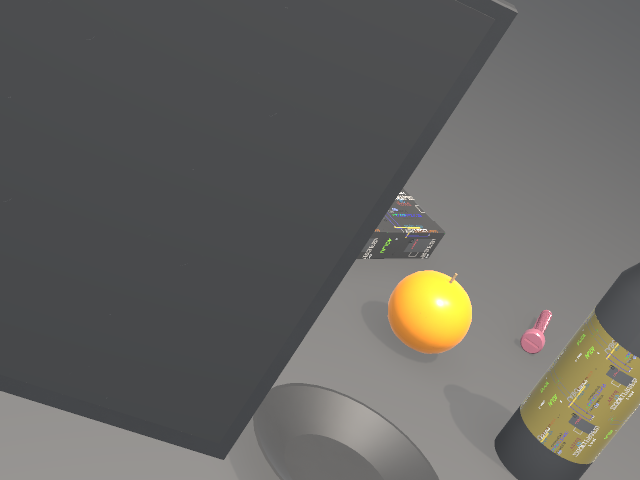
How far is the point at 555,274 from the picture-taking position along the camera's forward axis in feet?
5.262

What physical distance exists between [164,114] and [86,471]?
294mm

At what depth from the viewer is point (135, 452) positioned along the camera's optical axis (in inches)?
38.37

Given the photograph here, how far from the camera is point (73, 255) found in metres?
0.782

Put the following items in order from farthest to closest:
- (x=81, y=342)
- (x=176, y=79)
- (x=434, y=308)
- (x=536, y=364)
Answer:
(x=536, y=364) → (x=434, y=308) → (x=81, y=342) → (x=176, y=79)

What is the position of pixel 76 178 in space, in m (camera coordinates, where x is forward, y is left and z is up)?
(0.756, 0.126, 0.032)

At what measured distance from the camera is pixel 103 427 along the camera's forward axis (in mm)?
979

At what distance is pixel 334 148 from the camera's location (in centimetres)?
77.0

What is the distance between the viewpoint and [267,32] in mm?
726

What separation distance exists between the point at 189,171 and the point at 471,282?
0.747 m

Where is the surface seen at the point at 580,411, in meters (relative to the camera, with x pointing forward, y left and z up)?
(1.168, -0.209, -0.138)

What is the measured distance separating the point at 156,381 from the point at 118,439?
0.153 meters

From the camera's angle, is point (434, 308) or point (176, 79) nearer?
point (176, 79)

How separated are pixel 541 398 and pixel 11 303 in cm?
53.8

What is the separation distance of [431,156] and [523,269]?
0.204 metres

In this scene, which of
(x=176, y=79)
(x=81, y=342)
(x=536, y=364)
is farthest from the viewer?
(x=536, y=364)

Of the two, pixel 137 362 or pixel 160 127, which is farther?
pixel 137 362

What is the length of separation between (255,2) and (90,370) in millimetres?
242

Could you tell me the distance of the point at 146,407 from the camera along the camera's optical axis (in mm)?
848

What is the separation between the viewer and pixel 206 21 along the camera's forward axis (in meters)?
0.718

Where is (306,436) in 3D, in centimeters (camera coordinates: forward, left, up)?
(108.8, 1.0, -14.7)

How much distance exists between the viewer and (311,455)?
107.1 centimetres

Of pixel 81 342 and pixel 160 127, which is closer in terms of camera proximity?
pixel 160 127
